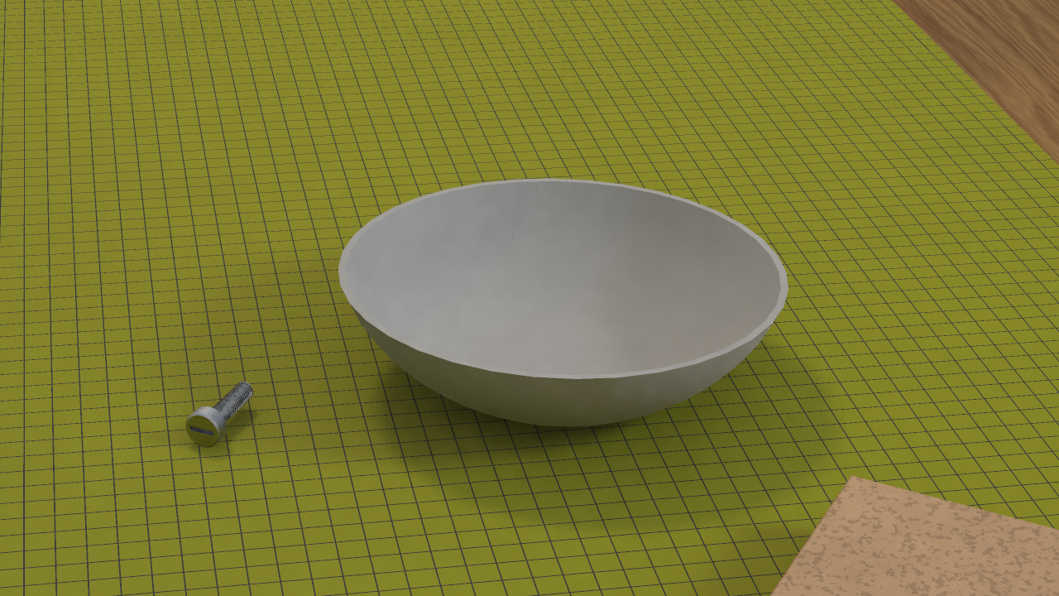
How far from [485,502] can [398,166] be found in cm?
31.5

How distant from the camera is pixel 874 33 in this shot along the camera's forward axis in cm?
131.0

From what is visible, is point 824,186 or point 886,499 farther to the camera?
point 824,186

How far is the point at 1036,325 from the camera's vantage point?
983mm

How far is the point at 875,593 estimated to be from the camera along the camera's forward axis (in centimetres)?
74.7

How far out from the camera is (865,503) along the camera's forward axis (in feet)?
2.617

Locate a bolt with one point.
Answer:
(215, 418)

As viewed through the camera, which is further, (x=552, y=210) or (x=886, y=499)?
(x=552, y=210)

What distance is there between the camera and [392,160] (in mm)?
1123

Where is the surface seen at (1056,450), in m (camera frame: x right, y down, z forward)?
(0.209, 0.061, 0.887)

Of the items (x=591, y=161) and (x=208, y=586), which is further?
(x=591, y=161)

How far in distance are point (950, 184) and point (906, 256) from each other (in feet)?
0.300

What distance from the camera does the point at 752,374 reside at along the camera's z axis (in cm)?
93.5

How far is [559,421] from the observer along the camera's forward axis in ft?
2.826

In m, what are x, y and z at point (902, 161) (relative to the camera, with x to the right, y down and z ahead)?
(0.191, -0.070, 1.142)

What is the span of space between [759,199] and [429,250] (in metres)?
0.205

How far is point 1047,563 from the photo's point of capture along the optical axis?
2.516 ft
